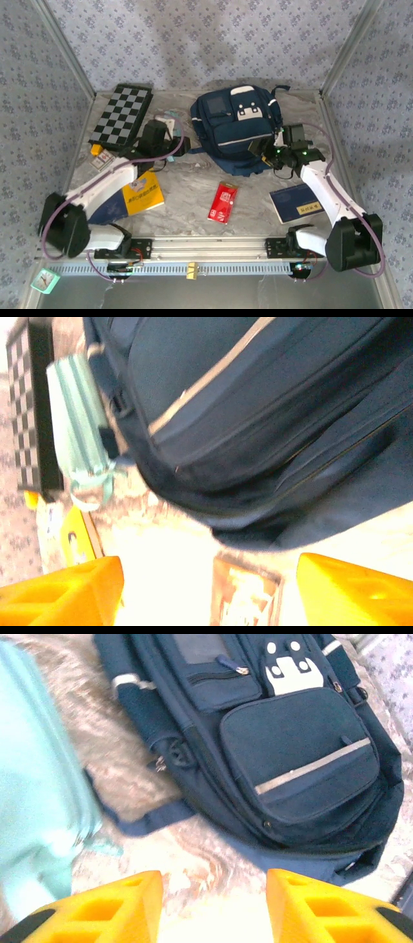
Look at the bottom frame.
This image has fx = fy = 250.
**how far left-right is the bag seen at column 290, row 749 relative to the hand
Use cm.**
Roughly 9.4 cm to the right.

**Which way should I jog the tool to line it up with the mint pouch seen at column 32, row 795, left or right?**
Left, judging by the image.

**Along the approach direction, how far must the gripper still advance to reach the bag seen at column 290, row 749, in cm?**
That'd be 23.0 cm.

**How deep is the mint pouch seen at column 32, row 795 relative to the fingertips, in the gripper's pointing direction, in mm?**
88 mm or so.

